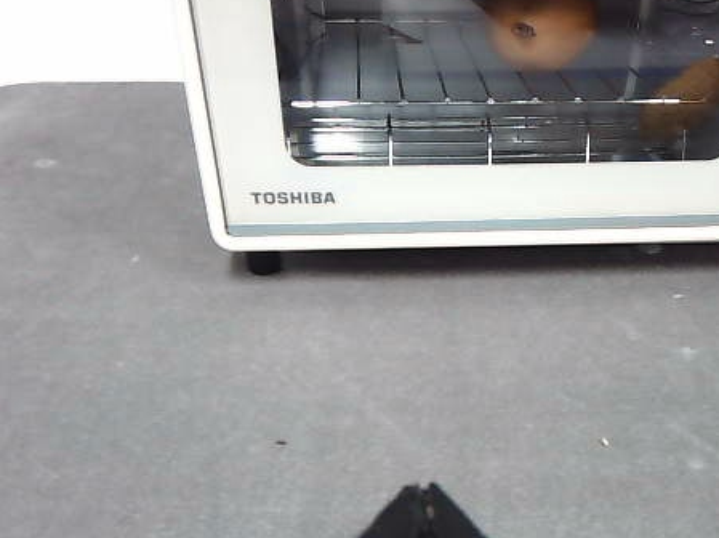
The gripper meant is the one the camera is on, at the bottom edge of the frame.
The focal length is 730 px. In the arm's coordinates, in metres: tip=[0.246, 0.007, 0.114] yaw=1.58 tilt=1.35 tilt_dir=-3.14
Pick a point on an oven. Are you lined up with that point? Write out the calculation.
Oven: pixel (521, 192)
Going straight down, the gripper lands: below the picture
Error right in the picture ≈ 0.053 m
Error up in the picture ≈ 0.278 m
Picture right, in the arm's axes = (cos(yaw), sin(yaw)) = (cos(1.58), sin(1.58)) = (-0.009, 1.000)
Picture up, in the arm's axes = (-sin(yaw), cos(yaw)) = (-1.000, -0.009)
Move = error right × picture right + error up × picture up = 0.053 × (-0.009, 1.000) + 0.278 × (-1.000, -0.009) = (-0.278, 0.050) m
New position = tip + move = (0.246, 0.007) + (-0.278, 0.050) = (-0.032, 0.057) m
Length of the move = √((-0.278)² + 0.050²) = 0.282 m
Lined up (within 0.02 m)? 0.282 ≥ 0.02, so no
